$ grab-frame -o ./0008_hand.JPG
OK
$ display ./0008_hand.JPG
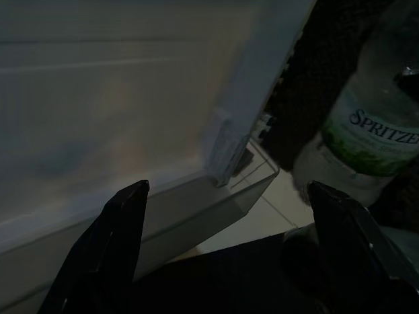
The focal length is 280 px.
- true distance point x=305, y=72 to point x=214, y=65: 639 millimetres.
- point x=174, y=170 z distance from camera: 400 millimetres.
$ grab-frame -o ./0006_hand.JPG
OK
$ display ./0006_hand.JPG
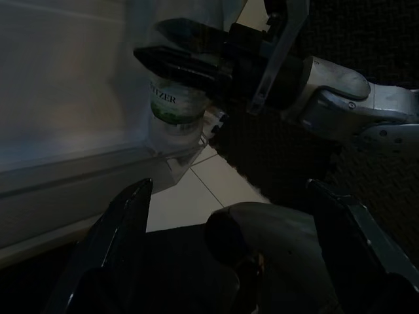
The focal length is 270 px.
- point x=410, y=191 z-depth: 715 millimetres.
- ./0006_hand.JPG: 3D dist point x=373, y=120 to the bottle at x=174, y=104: 178 millimetres.
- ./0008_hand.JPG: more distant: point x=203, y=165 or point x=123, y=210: Point x=203, y=165.
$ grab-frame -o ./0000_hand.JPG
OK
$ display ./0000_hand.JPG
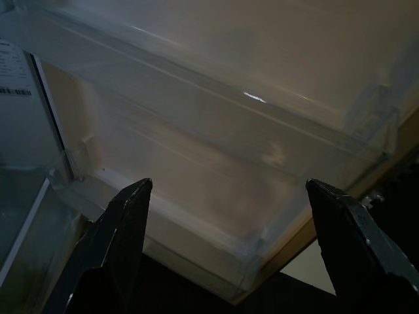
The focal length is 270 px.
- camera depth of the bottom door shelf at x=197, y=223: 494 millimetres.
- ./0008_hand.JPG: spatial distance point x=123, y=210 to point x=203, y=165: 340 millimetres.
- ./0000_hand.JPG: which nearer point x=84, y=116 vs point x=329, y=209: Point x=329, y=209.
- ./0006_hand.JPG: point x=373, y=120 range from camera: 223 millimetres.
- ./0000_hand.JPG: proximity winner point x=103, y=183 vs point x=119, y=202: Point x=119, y=202.
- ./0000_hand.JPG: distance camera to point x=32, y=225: 510 millimetres.
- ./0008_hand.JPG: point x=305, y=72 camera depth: 858 millimetres.
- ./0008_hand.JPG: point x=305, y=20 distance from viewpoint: 281 millimetres.
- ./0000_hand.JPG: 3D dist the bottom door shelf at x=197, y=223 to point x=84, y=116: 282 millimetres.
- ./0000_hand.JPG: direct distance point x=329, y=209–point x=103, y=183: 551 millimetres.
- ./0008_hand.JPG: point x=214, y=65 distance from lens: 317 millimetres.
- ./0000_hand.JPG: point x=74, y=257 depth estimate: 68 millimetres.
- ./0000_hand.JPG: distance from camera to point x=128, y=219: 82 millimetres.
